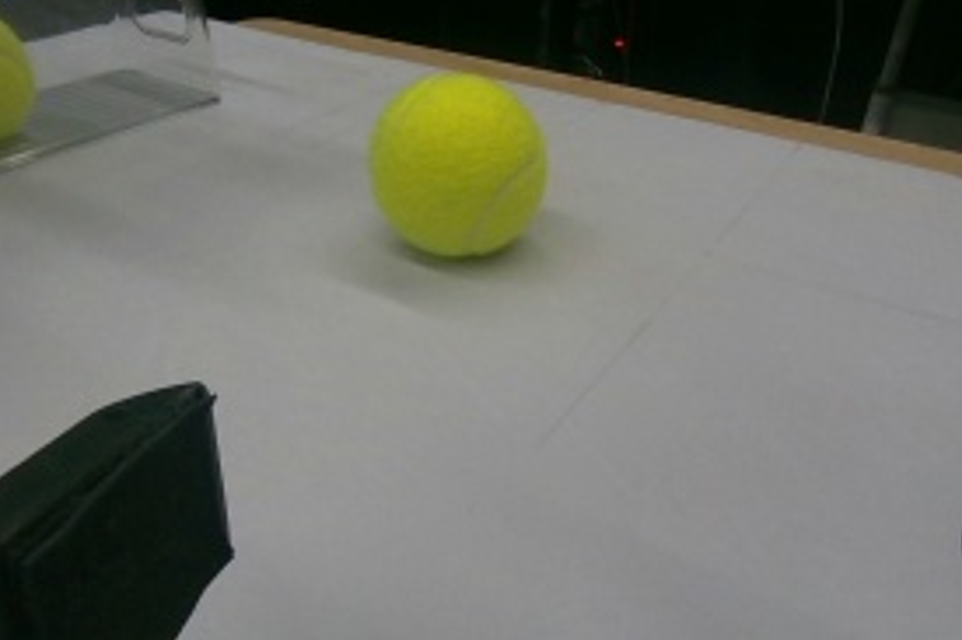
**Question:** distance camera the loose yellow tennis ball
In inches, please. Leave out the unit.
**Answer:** 10.0

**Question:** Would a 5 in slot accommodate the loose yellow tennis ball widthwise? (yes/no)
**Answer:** Yes

